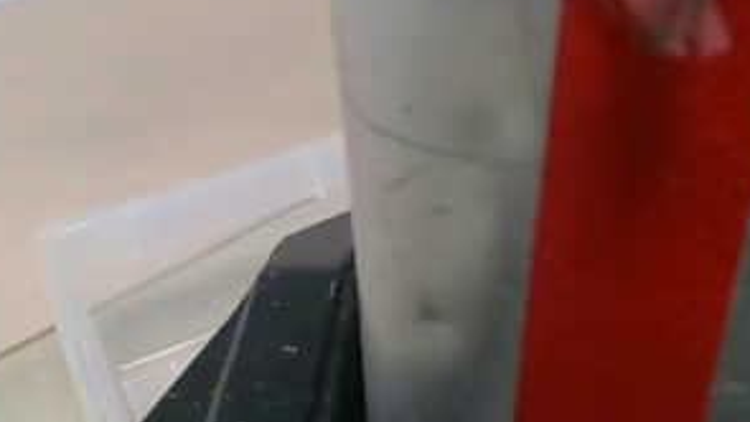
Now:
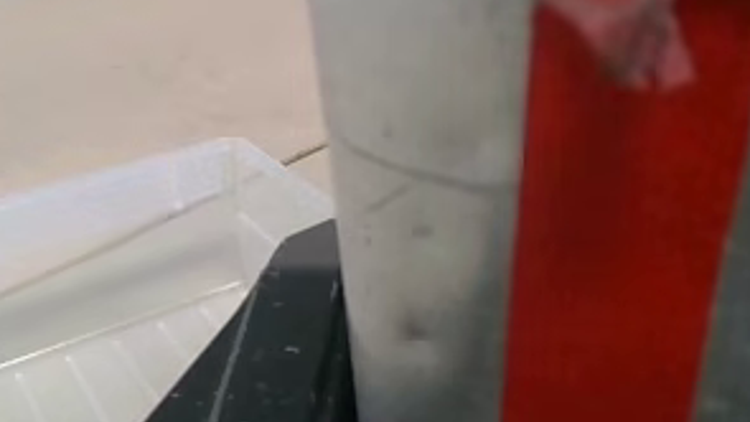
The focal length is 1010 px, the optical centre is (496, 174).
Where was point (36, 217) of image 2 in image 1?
[186, 207]
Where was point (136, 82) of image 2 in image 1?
[271, 54]
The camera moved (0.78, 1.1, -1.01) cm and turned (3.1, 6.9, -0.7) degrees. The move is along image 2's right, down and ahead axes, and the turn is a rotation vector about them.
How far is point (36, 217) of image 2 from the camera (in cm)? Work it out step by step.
Match in image 1: (186, 207)
Lens distortion: small
With the camera's turn undone = (186, 207) rotated by (-3.1, -6.9, 0.7) degrees = (45, 260)
Shift in y = 260 - 217 = 43 px
Pixels from centre = 260 - 174 = 86 px
Depth = (focal length * move down - pixels from centre * move ahead) / shift = (1010 * 1.1 - 86 * (-1.01)) / 43 = (1111 - (-86.86)) / 43 = 1197.86 / 43 = 27.9 cm
